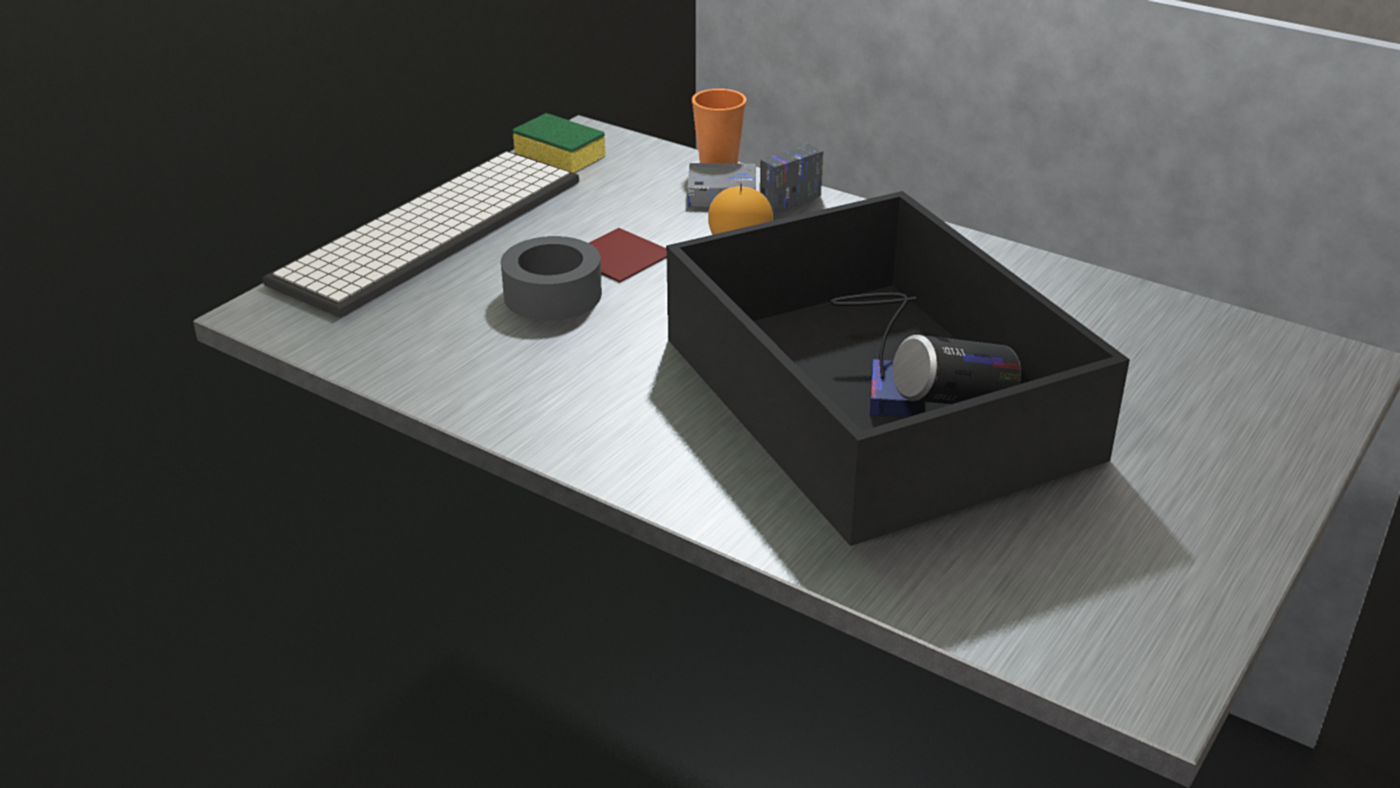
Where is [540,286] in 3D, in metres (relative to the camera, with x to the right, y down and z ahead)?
(-0.180, -0.122, 1.665)

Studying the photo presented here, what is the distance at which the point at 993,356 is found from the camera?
1488mm

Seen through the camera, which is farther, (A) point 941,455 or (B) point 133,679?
(B) point 133,679

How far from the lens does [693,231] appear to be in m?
1.870

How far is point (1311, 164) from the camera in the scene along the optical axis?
1.914 meters

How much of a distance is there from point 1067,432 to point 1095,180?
2.617 ft

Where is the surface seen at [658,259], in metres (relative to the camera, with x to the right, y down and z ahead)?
(-0.051, -0.165, 1.802)

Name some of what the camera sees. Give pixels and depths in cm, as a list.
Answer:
- keyboard (419,233): 183.0 cm

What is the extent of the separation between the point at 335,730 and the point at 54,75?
10.334 ft

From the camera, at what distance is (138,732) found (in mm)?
2375

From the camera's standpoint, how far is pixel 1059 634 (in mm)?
1259

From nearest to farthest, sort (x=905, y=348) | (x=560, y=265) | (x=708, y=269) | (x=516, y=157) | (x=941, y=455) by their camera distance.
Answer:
(x=941, y=455) → (x=905, y=348) → (x=708, y=269) → (x=560, y=265) → (x=516, y=157)

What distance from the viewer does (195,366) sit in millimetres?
3276

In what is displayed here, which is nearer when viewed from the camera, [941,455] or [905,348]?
[941,455]

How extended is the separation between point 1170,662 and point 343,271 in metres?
1.036

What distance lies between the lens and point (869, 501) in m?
1.336

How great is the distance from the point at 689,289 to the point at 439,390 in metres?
0.288

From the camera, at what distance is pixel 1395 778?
229.4cm
